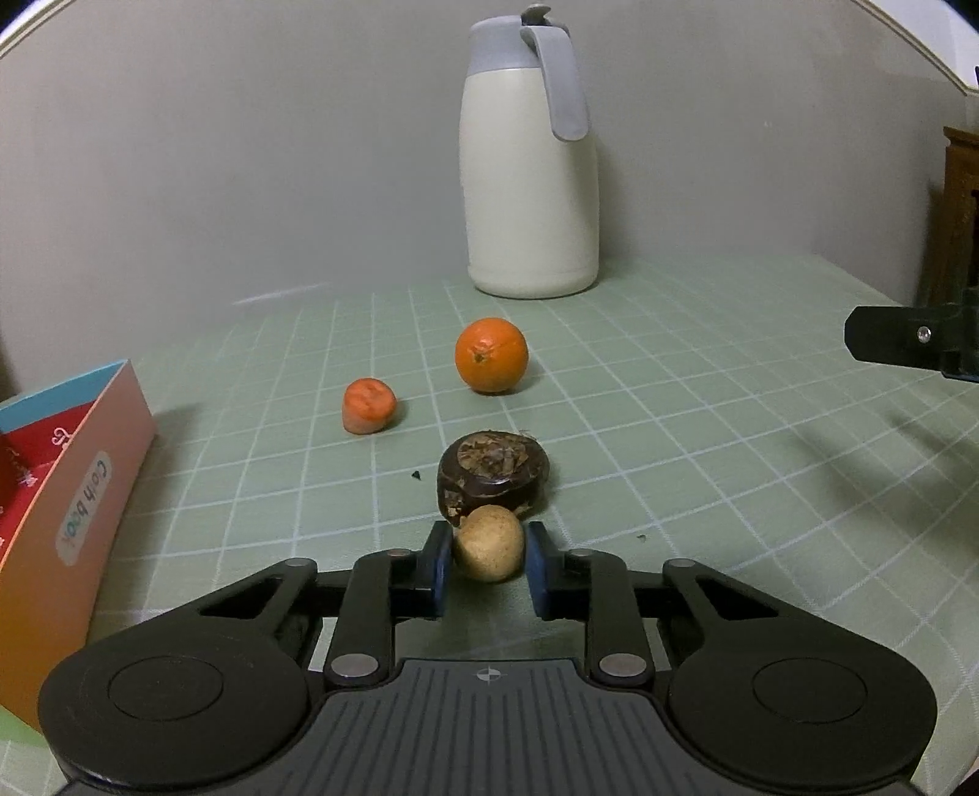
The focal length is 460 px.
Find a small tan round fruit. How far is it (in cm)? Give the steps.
Position in the image: (490, 544)
Endpoints: (485, 505), (495, 583)
Apparent span = √((495 - 485)² + (583 - 505)²) = 79 px
Real span ≈ 2.6 cm
Depth = focal length · real span / apparent span = 460 · 2.6 / 79 = 15.1 cm
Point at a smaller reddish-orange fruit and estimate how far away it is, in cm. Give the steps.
Position in the image: (369, 405)
Endpoints: (341, 406), (397, 406)
Apparent span = 397 - 341 = 56 px
Real span ≈ 3.0 cm
Depth = focal length · real span / apparent span = 460 · 3.0 / 56 = 24.6 cm
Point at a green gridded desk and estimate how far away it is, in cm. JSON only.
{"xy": [704, 429], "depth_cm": 22.4}
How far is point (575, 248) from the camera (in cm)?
38.2
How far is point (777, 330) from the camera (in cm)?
32.7
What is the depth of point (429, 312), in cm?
40.0
